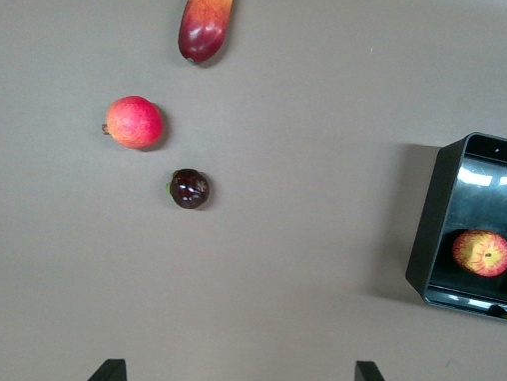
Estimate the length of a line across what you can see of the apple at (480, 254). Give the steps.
Real span ≈ 6.6 cm
Edge pixels: (474, 273), (488, 231)
Span in pixels = √((488 - 474)² + (273 - 231)²) = 44 px
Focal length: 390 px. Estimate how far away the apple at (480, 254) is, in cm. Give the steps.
Depth = focal length × real span / span in pixels = 390 × 6.6 / 44 = 58.5 cm
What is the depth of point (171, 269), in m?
0.642
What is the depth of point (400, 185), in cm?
61.8
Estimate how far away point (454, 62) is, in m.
0.591
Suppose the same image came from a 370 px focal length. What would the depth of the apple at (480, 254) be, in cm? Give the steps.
Depth = focal length × real span / span in pixels = 370 × 6.6 / 44 = 55.5 cm
